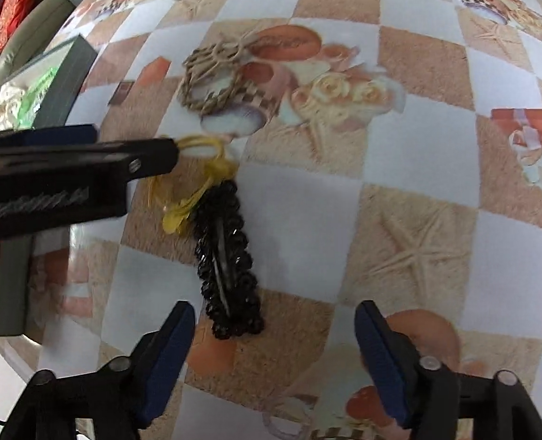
* **which nearer pixel (140,72) vs pixel (321,188):** Pixel (321,188)
* **distance from camera to pixel (78,382):** 6.3 centimeters
* **pixel (475,393) range from camera:** 5.7 centimeters
* **pixel (348,49) camera range:** 16.3 centimeters
* **range pixel (151,289) to pixel (140,72):** 17.6 centimeters
* **est. distance pixel (348,49) to pixel (475,393):** 19.6 centimeters
* **pixel (151,289) vs pixel (280,29) nearer camera:** Pixel (151,289)
